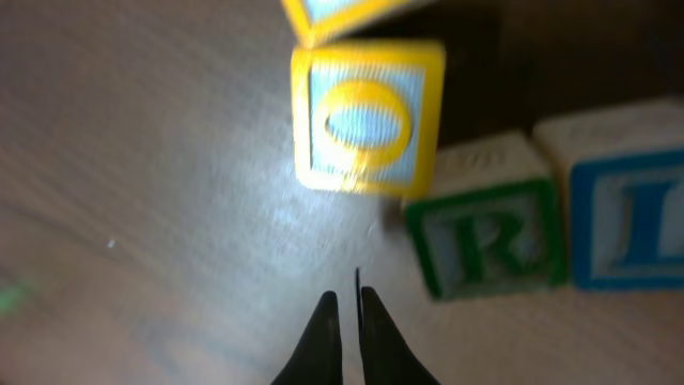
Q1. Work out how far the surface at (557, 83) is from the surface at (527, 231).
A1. 40 mm

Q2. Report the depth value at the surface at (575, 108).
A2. 85 mm

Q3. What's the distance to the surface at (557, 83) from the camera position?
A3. 84 mm

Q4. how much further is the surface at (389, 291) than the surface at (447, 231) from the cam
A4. 48 mm

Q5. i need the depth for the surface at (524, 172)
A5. 68 mm

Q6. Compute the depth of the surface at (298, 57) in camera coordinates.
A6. 69 mm

